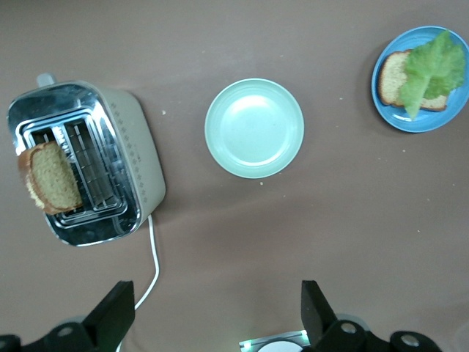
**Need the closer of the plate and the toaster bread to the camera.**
toaster bread

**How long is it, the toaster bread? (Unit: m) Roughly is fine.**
0.10

